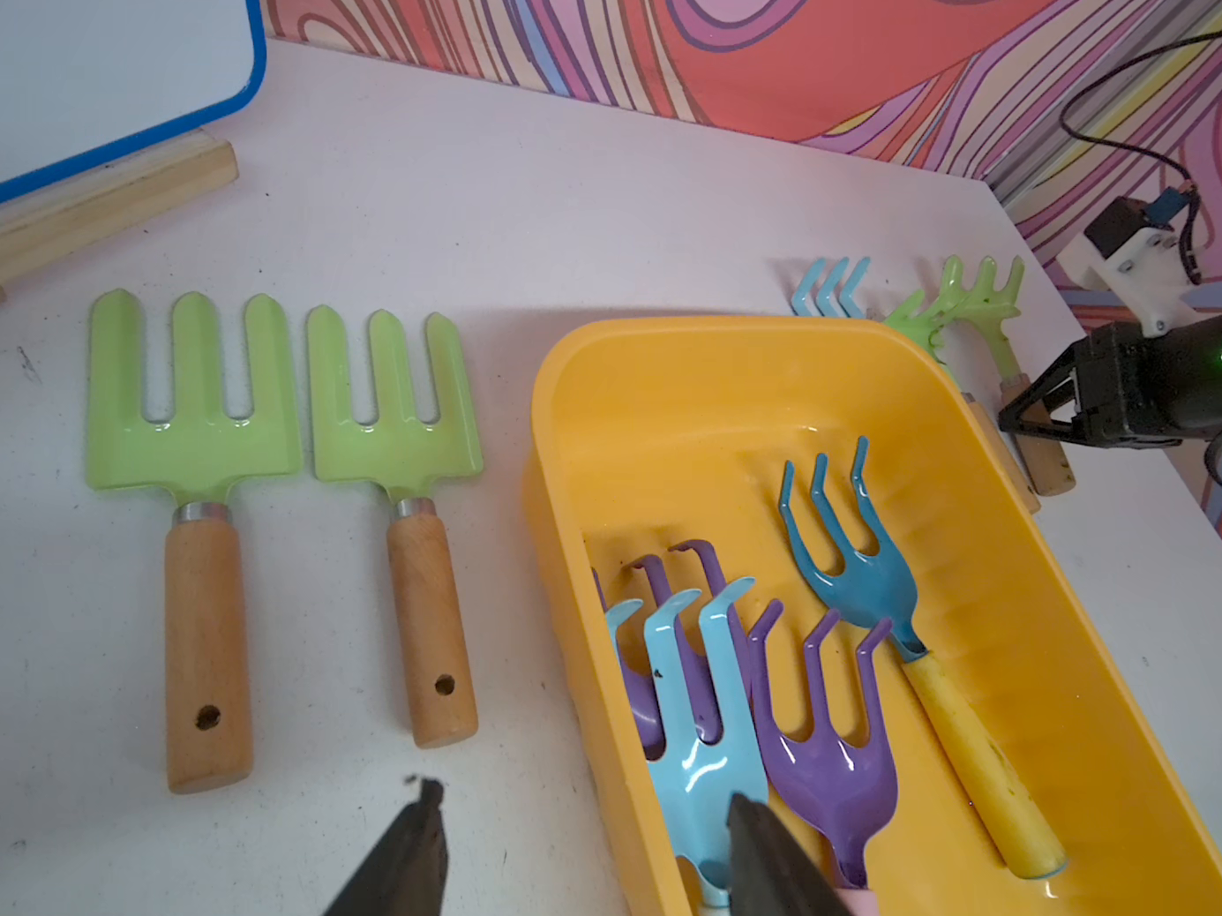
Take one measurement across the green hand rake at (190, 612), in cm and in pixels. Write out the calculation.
Real size ≈ 18.4 cm
Edge pixels: (187, 792), (197, 294)
Size in pixels = √((197 − 187)² + (792 − 294)²) = 498 px
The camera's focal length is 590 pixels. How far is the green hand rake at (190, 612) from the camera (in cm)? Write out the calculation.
Depth = focal length × real size / size in pixels = 590 × 18.4 / 498 = 21.8 cm
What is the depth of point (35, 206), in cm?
20.2
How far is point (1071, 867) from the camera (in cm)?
28.1
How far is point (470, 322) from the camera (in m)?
0.304
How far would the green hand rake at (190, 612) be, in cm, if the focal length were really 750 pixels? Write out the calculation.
Depth = focal length × real size / size in pixels = 750 × 18.4 / 498 = 27.7 cm
